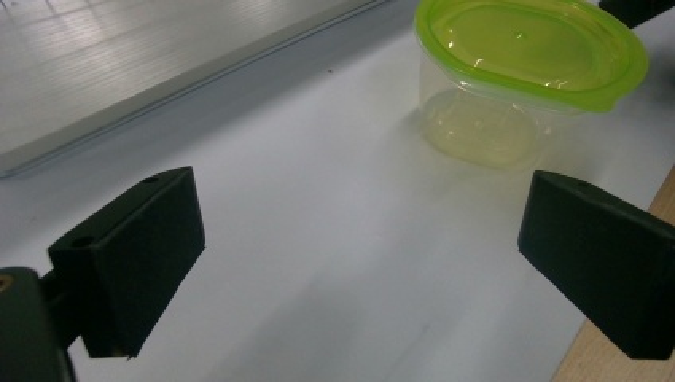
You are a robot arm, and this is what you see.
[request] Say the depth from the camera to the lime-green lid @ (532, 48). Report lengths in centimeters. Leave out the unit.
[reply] 16.0
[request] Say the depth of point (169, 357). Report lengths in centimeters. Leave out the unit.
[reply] 13.0
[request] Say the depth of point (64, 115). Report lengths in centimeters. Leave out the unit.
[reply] 18.5
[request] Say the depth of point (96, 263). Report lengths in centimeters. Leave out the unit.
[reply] 6.1
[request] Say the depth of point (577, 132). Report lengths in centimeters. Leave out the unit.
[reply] 21.7
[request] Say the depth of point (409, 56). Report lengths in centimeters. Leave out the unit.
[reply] 25.8
